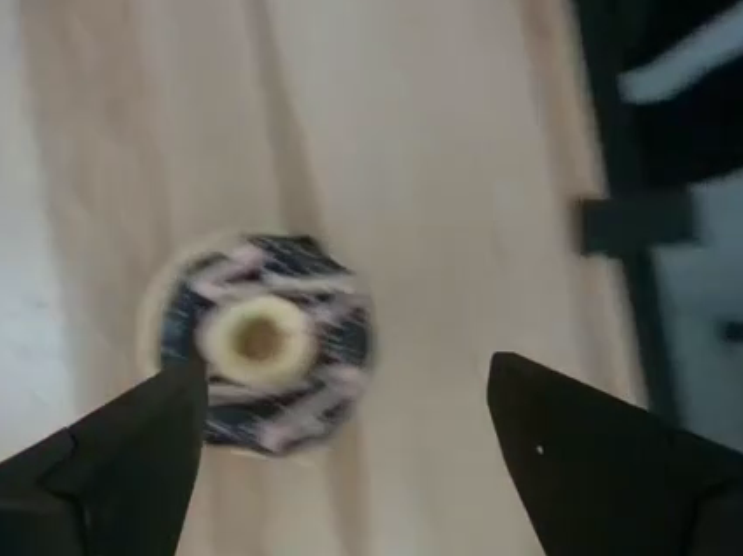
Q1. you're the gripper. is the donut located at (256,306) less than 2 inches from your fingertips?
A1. nope

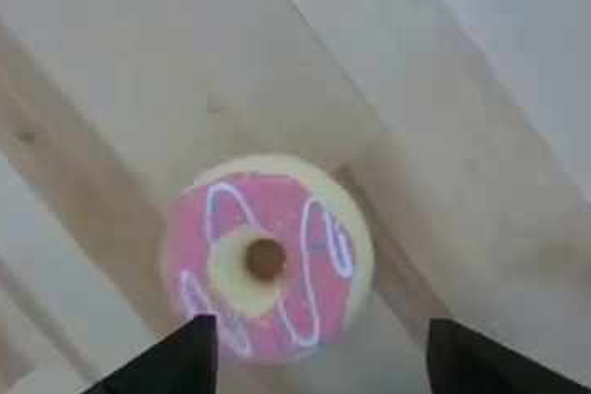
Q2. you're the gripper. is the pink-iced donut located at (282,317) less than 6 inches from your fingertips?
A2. yep

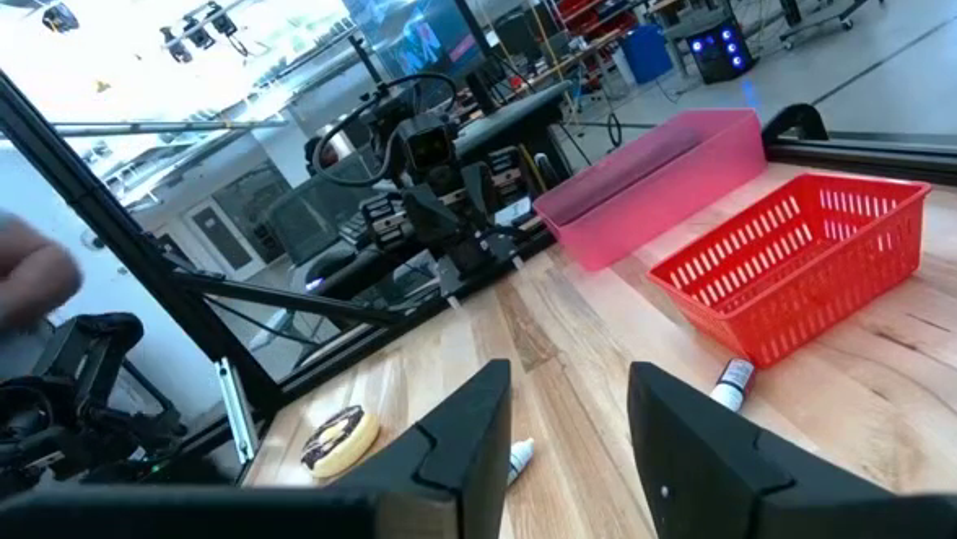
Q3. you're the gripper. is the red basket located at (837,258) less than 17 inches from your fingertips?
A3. yep

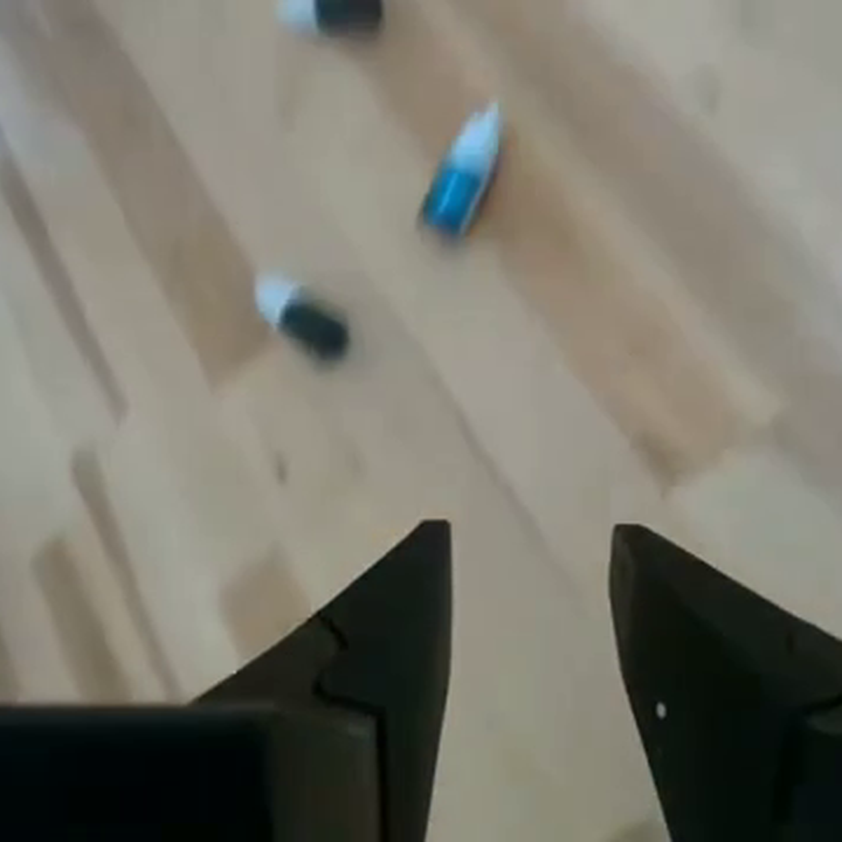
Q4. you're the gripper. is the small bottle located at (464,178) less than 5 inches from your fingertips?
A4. nope

